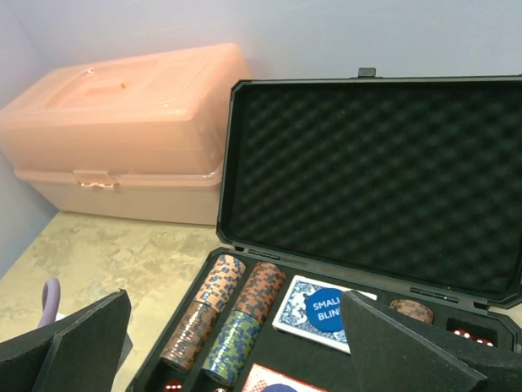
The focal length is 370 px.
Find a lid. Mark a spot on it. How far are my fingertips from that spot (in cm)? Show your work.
Where the fingertips would meet: at (234, 297), depth ≈ 14.6 cm
Lid: at (387, 171), depth ≈ 39.6 cm
Ahead = object depth − fingertip depth = 39.6 − 14.6 = 25.0 cm
Right of the fingertips ≈ 16.1 cm
Down from the fingertips ≈ -7.5 cm
Straight-line distance = √(ahead² + right² + down²) = √(25.0² + 16.1² + (-7.5)²) = 30.7 cm
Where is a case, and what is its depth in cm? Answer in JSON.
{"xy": [108, 134], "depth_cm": 50.2}
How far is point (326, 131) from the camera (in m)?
0.425
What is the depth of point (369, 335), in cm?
11.3
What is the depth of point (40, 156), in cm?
59.4
